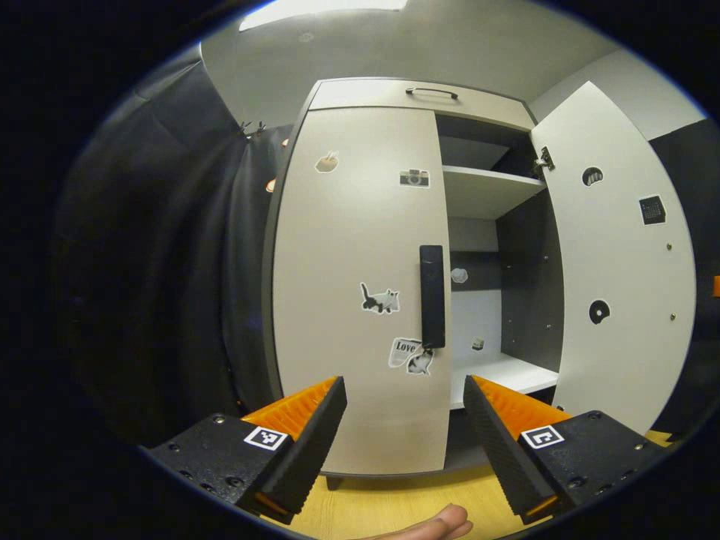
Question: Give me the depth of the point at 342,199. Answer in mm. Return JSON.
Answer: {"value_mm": 337}

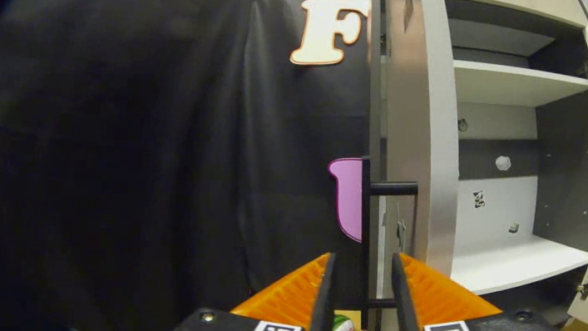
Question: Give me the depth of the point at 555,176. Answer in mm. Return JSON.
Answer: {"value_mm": 439}

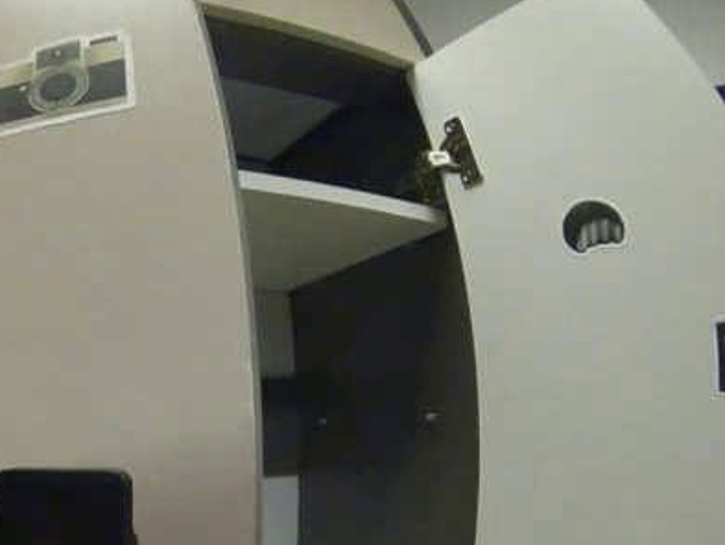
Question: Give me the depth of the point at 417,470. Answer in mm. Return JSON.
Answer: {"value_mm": 489}

